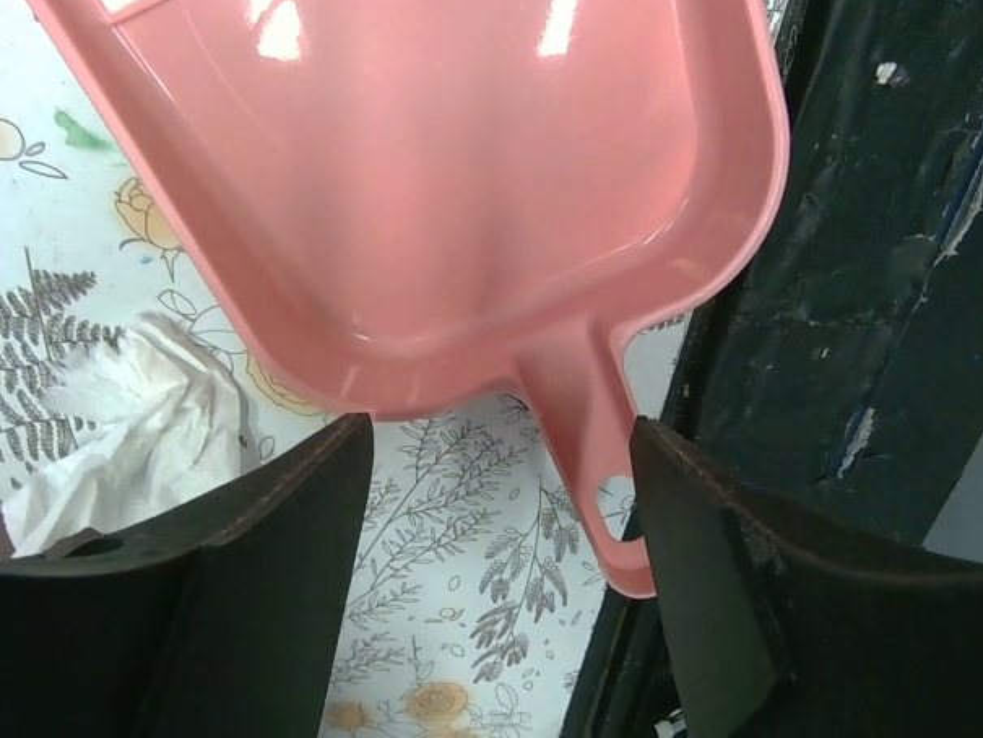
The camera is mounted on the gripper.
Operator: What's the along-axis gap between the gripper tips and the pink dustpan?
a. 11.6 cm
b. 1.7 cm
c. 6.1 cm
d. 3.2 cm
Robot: c.
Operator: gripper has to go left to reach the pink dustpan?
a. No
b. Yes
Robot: b.
